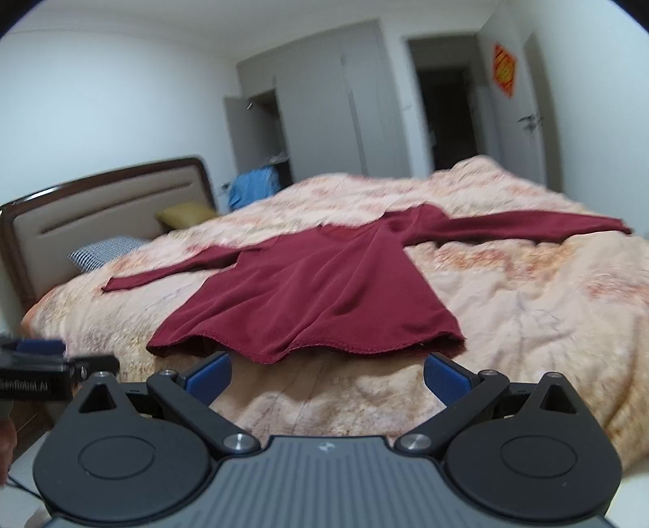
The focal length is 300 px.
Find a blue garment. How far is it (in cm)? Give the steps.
Pixel: (253, 186)
Edge pixels: (229, 196), (278, 176)
Size in pixels = √((278 − 229)² + (196 − 176)²) = 53 px
Real size ≈ 54.0 cm
Depth = focal length × real size / size in pixels = 300 × 54.0 / 53 = 305.7 cm
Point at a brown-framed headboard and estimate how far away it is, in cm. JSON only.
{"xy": [125, 209], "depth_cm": 158.3}
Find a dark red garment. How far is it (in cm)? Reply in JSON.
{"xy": [264, 295], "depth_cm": 39.4}
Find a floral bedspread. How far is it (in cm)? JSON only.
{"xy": [568, 307], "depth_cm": 24.6}
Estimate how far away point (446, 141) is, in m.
3.884
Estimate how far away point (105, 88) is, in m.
1.449
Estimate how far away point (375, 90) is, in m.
2.593
